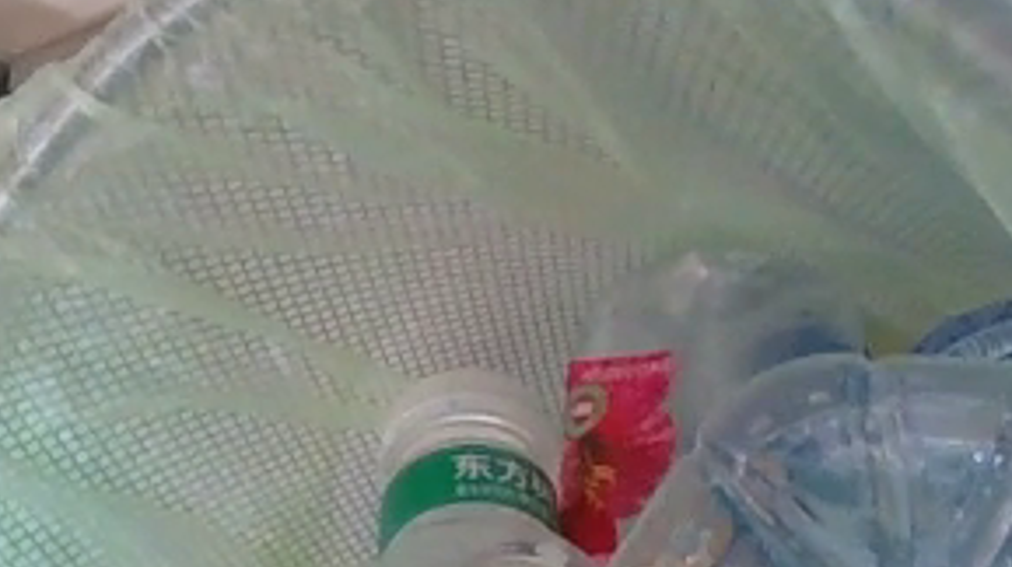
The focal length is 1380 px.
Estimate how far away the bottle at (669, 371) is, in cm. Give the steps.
Real span ≈ 6.4 cm
Edges: (563, 459), (799, 266)
Span in the image = √((799 − 563)² + (459 − 266)²) = 305 px
Depth = focal length × real span / span in the image = 1380 × 6.4 / 305 = 29.0 cm
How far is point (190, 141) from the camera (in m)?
0.239
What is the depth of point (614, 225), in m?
0.279
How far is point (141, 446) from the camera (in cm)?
28.9
